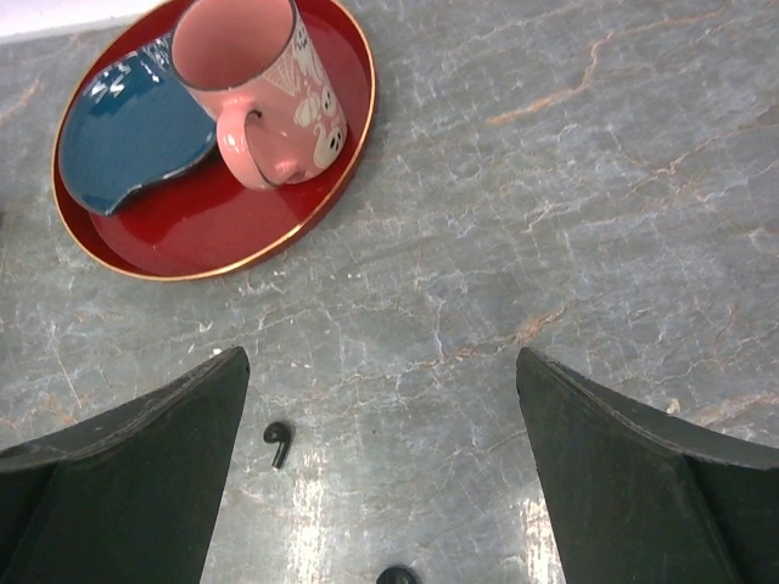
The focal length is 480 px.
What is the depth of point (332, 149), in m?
0.368
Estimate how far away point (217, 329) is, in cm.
36.9
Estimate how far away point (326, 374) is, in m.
0.340
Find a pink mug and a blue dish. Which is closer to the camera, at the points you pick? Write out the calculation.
Pink mug: pixel (245, 55), depth ≈ 32.0 cm
Blue dish: pixel (136, 130), depth ≈ 42.1 cm
Comparison: 32.0 < 42.1
Answer: pink mug
